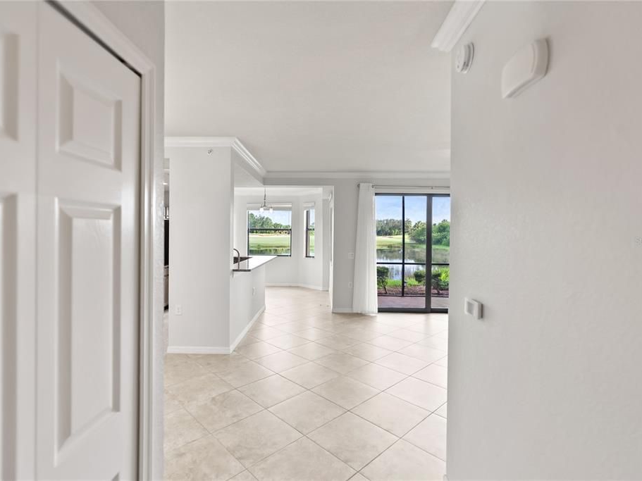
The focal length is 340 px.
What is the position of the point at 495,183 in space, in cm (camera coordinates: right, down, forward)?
(71, -23, 138)

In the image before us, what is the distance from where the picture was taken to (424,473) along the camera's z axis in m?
2.04

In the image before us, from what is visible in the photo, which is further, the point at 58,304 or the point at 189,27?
the point at 189,27

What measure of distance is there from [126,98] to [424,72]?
5.97ft

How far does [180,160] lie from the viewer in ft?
12.7

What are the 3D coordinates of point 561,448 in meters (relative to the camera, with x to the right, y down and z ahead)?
(0.68, 0.59, 0.97)

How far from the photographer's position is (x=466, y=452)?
62.5 inches

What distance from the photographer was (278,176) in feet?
19.5

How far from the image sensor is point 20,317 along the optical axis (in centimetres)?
69

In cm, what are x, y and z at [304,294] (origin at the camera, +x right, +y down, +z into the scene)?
(-40, 129, 809)

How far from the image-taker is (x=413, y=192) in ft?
20.1

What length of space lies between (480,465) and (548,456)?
0.52 metres

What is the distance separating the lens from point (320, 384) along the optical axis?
321cm

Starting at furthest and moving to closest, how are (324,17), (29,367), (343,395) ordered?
(343,395), (324,17), (29,367)

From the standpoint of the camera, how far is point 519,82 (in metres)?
1.14

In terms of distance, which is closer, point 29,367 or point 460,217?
point 29,367

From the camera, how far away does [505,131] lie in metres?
1.29

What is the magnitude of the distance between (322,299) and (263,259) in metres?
2.09

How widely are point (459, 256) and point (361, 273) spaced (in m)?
4.27

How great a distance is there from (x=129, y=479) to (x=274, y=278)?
8183 mm

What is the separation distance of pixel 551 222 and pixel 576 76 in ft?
1.33

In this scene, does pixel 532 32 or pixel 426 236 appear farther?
pixel 426 236

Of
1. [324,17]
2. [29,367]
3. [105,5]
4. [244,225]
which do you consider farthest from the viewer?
[244,225]
